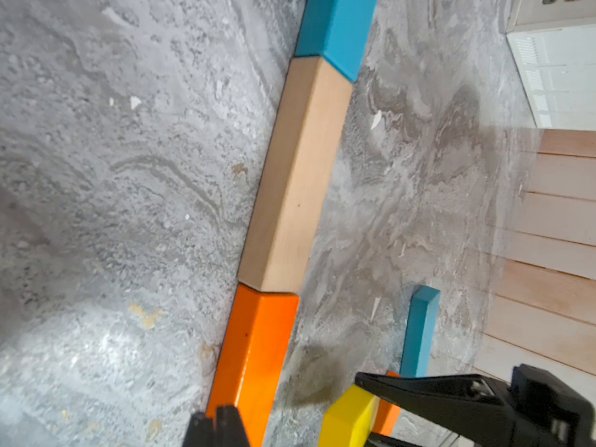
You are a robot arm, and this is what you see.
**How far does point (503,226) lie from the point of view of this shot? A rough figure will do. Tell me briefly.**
639 mm from the camera.

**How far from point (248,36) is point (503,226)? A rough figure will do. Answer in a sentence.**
My estimate is 599 mm.

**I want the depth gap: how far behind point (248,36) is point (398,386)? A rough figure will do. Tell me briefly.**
Around 122 mm, I think.

